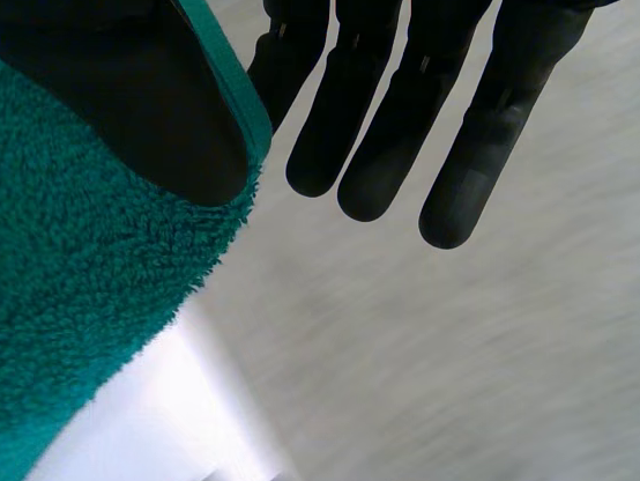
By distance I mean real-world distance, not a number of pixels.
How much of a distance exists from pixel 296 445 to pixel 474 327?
11.21 inches

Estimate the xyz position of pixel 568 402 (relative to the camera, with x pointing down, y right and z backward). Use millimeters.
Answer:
(199, 305, -566)

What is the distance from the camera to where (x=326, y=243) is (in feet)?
1.90

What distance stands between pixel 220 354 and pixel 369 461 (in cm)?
24.4

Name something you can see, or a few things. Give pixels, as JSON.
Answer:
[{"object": "towel", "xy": [46, 308]}]

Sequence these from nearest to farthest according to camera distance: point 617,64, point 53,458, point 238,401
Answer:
point 53,458
point 617,64
point 238,401

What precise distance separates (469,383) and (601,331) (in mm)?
167

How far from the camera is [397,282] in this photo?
57.5 centimetres

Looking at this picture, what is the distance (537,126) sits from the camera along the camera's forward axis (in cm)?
53.4

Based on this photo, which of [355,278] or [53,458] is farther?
[355,278]

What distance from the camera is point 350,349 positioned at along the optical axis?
0.59 meters

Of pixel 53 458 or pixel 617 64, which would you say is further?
pixel 617 64

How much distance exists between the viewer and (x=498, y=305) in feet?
1.85

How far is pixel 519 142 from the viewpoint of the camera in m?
0.54

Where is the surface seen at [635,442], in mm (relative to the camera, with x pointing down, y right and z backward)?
(244, 382, -560)

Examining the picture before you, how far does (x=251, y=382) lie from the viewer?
0.62 metres

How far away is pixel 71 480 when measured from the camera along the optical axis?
0.34 m
